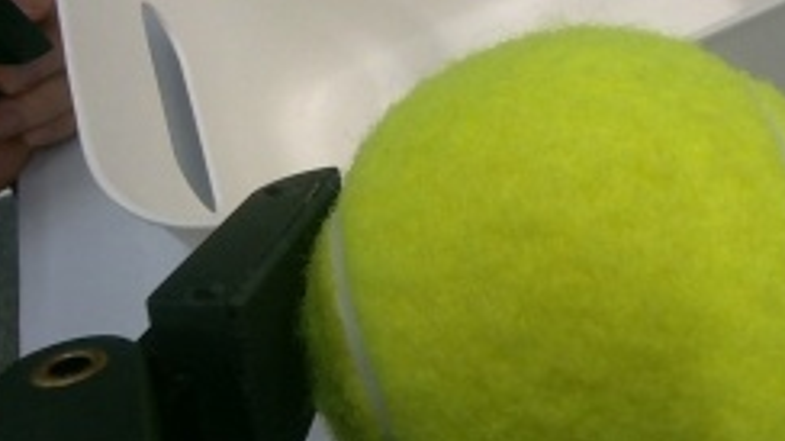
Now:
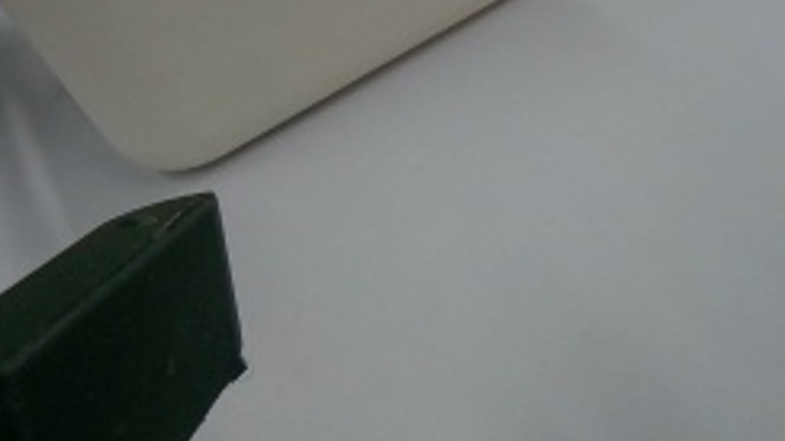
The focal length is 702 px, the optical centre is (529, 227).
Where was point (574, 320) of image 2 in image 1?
out of view
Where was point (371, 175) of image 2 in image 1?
out of view
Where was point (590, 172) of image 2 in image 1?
out of view
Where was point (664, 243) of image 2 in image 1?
out of view
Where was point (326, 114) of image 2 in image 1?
hidden
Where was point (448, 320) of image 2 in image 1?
out of view
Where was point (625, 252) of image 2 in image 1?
out of view
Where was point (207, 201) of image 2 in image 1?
on the gripper
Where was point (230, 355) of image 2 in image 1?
on the gripper
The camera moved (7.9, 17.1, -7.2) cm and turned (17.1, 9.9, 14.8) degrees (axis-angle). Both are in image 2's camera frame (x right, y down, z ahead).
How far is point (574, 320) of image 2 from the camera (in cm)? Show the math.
Same point in image 1: out of view, so can't triangulate
Depth: about 22.6 cm
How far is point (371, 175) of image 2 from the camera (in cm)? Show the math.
Same point in image 1: out of view, so can't triangulate
Depth: about 28.9 cm
